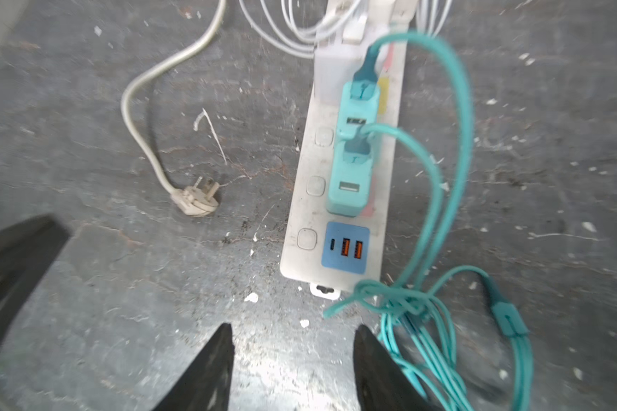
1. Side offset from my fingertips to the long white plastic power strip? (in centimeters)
right 1.5
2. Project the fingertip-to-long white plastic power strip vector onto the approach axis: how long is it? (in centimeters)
10.6
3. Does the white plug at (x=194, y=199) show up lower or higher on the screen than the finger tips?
higher
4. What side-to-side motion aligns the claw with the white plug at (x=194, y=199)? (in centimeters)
left 8.8
